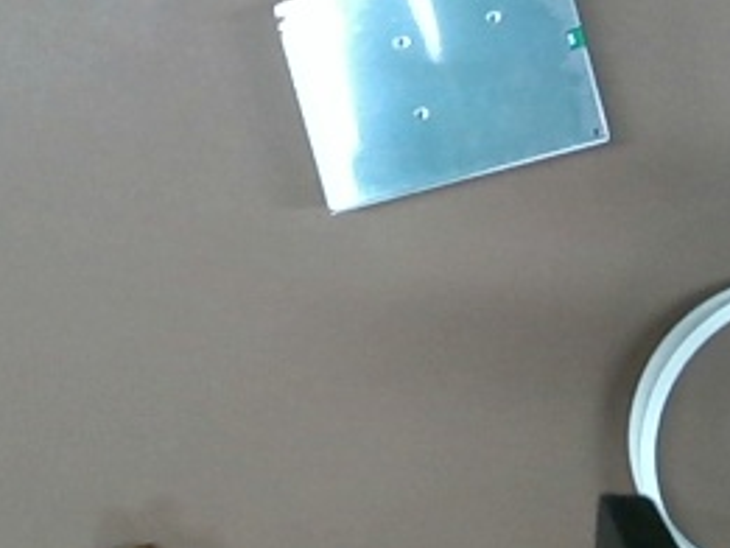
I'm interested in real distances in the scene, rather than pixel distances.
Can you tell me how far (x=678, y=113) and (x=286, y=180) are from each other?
0.192 metres

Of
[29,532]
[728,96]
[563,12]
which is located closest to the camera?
[563,12]

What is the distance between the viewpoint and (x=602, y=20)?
51.2cm

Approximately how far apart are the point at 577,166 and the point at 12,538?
0.340 m

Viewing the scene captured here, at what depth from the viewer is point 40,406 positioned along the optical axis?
553mm

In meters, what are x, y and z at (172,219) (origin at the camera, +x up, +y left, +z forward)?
(0.028, 0.095, 0.535)

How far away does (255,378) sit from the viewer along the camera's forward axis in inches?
21.56

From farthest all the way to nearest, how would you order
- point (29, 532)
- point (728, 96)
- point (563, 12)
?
point (29, 532) → point (728, 96) → point (563, 12)

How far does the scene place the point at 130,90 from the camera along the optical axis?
52.4 centimetres

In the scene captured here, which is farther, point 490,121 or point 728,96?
point 728,96

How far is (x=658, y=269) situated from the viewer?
1.746ft

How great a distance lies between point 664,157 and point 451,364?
0.473ft

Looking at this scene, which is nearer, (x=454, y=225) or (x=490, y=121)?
(x=490, y=121)

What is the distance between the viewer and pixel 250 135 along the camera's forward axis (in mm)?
526

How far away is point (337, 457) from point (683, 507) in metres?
0.172

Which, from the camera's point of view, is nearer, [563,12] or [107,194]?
[563,12]

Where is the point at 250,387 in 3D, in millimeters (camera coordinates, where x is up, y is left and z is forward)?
(-55, 57, 548)

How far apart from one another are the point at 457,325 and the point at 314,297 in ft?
0.234

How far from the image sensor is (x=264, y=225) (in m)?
0.534

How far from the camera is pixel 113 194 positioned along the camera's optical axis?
20.99 inches

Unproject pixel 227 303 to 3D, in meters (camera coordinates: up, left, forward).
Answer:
(-0.014, 0.068, 0.541)

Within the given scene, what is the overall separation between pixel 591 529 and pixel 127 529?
23.2 centimetres

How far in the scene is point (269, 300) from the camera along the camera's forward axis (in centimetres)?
54.0
